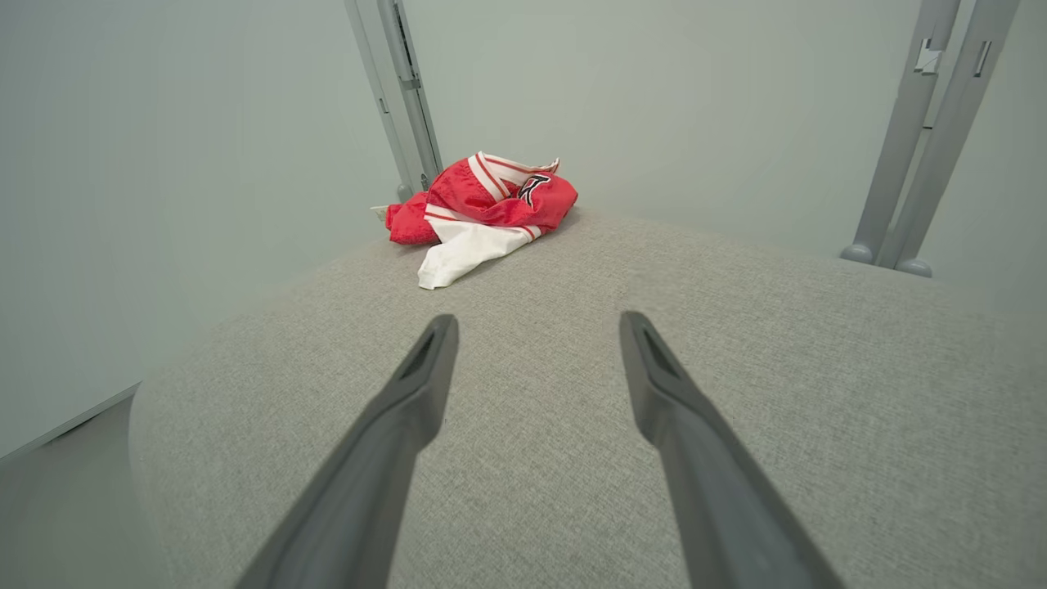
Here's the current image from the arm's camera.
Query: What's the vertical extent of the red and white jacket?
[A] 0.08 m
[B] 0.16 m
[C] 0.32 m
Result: [A]
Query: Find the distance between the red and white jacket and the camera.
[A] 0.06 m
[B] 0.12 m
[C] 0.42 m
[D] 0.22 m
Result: [C]
